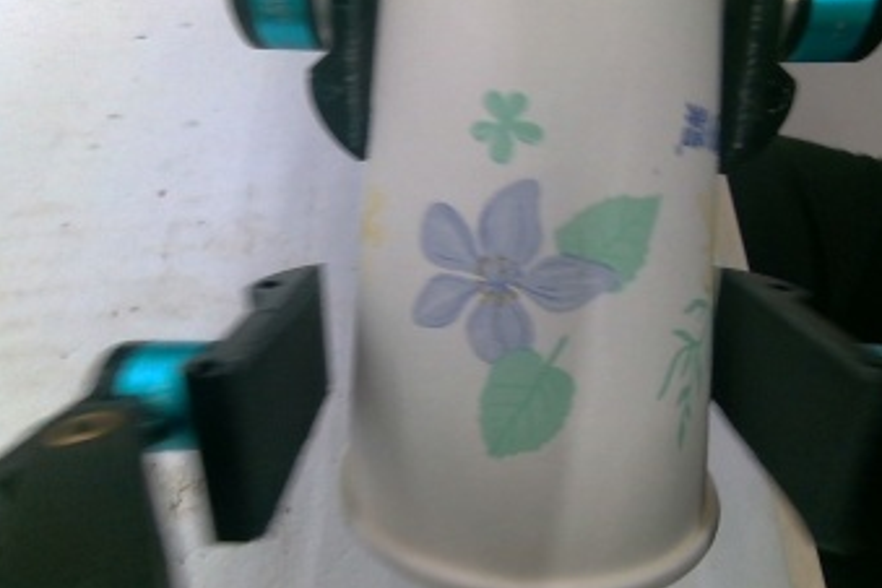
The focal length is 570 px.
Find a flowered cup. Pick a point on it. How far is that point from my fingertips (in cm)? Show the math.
Where the fingertips would meet: at (514, 333), depth ≈ 11.4 cm
Flowered cup: at (529, 493), depth ≈ 6.7 cm
Forward = object depth - fingertip depth = 6.7 - 11.4 = -4.7 cm
Right of the fingertips ≈ -0.2 cm
Down from the fingertips ≈ 1.6 cm
Straight-line distance = √(forward² + right² + down²) = √((-4.7)² + (-0.2)² + 1.6²) = 5.0 cm
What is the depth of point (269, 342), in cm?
7.5
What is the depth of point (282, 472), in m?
0.082
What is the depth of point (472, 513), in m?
0.068
